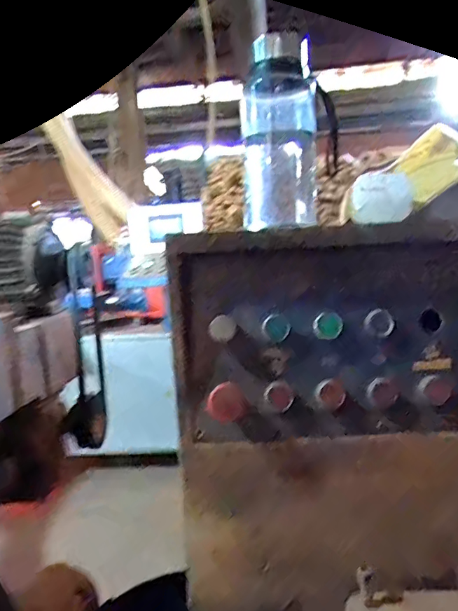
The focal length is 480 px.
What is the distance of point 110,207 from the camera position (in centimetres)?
283.1

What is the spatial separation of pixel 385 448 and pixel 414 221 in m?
0.245

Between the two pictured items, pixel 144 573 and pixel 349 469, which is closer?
pixel 349 469

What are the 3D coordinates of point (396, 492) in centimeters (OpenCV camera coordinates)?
(19.2, 21.5, 55.2)

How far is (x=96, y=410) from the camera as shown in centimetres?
84.4

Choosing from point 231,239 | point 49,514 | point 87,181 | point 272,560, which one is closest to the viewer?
point 231,239

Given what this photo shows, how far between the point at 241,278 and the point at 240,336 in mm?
61

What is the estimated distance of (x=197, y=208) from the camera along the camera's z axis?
2.318 metres

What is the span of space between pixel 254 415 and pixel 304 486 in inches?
3.90

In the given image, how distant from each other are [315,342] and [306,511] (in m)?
0.192

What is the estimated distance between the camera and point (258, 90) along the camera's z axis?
0.547m

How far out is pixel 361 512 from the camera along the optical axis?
1.820 feet

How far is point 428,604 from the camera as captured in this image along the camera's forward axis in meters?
0.465

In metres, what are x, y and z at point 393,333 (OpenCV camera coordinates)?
(0.174, 0.030, 0.507)

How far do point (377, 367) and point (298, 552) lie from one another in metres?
0.230

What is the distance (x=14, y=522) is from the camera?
1887 mm

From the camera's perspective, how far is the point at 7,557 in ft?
5.942

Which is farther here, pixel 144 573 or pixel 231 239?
pixel 144 573

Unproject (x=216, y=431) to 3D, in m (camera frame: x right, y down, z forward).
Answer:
(-0.013, 0.135, 0.514)

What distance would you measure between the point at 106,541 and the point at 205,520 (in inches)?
72.80

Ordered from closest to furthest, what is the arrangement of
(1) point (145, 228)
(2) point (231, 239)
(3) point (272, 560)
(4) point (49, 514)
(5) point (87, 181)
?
(2) point (231, 239) → (3) point (272, 560) → (4) point (49, 514) → (1) point (145, 228) → (5) point (87, 181)

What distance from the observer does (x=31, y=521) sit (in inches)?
78.36
